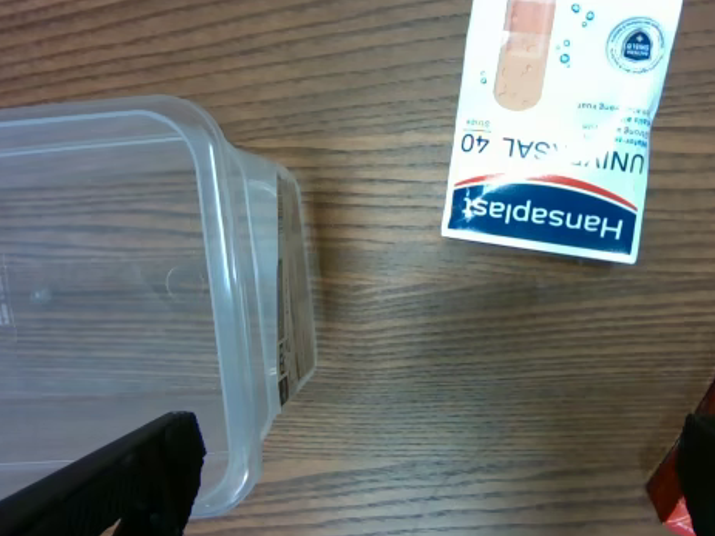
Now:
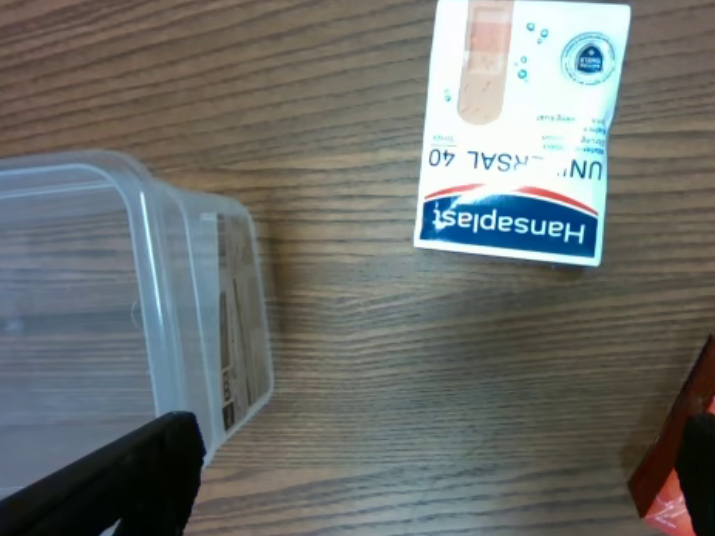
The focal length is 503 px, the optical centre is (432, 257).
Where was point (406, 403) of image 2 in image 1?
[422, 397]
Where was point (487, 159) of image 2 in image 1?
[523, 147]
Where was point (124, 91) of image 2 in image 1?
[135, 59]
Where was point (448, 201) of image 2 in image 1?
[480, 189]
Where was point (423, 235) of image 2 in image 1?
[452, 224]
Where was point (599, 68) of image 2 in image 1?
[647, 56]
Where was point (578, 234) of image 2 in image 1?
[615, 229]
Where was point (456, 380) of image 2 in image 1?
[474, 375]
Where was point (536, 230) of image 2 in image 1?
[571, 224]
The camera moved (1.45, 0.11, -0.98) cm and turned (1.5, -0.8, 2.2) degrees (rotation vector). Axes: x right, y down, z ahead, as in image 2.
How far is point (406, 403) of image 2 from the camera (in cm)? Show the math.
Same point in image 1: (422, 397)
Lens distortion: small
With the camera's turn undone = (422, 397) rotated by (-1.5, 0.8, -2.2) degrees = (435, 411)
Shift in x = 435 − 406 = 29 px
Pixels from centre = 435 − 432 = 3 px
Depth = (focal length × move right − pixels from centre × move ahead) ÷ shift = (503 × 1.45 − 3 × (-0.98)) ÷ 29 = (729.35 − (-2.94)) ÷ 29 = 732.29 ÷ 29 = 25.3 cm
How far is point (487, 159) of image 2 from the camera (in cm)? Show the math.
Same point in image 1: (523, 147)
Lens distortion: small
With the camera's turn undone = (523, 147) rotated by (-1.5, 0.8, -2.2) degrees = (526, 157)
Shift in x = 526 − 487 = 39 px
Pixels from centre = 526 − 432 = 94 px
Depth = (focal length × move right − pixels from centre × move ahead) ÷ shift = (503 × 1.45 − 94 × (-0.98)) ÷ 39 = (729.35 − (-92.12)) ÷ 39 = 821.47 ÷ 39 = 21.1 cm
